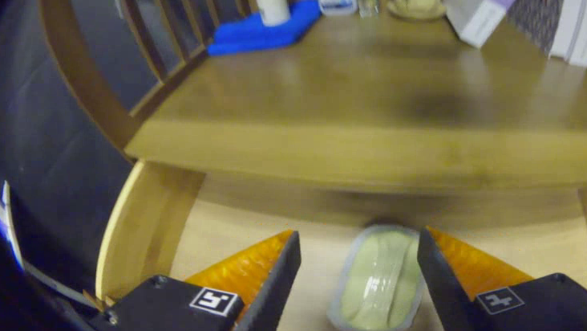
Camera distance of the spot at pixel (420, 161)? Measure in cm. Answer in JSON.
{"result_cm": 14.2}
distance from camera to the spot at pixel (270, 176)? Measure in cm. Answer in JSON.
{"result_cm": 17.1}
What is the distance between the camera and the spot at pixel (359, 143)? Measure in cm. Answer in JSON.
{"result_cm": 16.4}
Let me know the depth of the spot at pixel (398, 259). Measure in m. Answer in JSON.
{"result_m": 0.194}
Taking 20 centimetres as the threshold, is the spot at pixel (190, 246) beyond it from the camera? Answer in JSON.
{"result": true}
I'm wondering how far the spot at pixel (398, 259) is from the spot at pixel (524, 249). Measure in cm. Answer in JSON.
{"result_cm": 14.0}
